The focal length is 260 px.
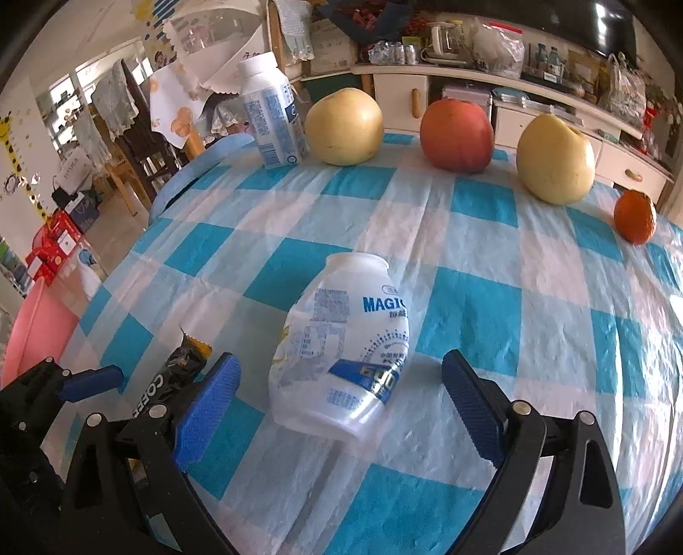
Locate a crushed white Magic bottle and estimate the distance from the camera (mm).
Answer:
(345, 354), 108 mm

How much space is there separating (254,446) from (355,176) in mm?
226

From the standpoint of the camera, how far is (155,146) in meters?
0.940

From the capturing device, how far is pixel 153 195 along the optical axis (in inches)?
48.98

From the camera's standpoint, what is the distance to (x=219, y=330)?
15.0 cm

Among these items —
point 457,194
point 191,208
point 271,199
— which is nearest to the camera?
point 457,194

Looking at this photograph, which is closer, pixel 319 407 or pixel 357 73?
pixel 319 407

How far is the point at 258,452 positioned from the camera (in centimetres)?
10.3

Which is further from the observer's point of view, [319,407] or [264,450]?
[264,450]

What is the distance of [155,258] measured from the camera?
21.5 cm

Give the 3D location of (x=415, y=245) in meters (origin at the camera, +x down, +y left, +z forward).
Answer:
(-0.025, -0.047, 0.167)

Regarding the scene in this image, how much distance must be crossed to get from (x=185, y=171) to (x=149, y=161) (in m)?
1.380

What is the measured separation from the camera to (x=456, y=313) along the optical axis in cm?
13.2

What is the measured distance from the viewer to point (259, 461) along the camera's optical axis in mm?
100

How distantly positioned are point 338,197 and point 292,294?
101 millimetres

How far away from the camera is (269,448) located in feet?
0.339

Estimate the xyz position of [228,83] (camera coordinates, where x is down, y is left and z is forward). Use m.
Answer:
(-0.896, 0.519, 0.844)

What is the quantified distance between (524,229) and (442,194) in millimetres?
72
